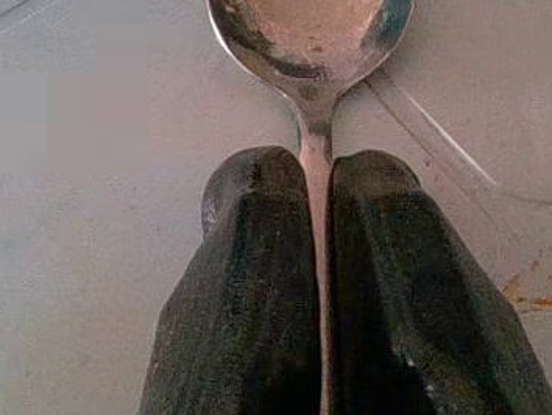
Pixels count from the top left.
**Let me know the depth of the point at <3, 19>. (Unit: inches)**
The depth is 5.1 inches.

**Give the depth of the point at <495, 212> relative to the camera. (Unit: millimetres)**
108 millimetres.

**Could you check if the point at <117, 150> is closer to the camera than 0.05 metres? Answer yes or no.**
no

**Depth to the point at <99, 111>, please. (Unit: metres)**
Around 0.117 metres.

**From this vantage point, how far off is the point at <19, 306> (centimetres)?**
Approximately 10.1 centimetres.

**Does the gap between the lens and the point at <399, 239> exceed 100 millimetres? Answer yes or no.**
no

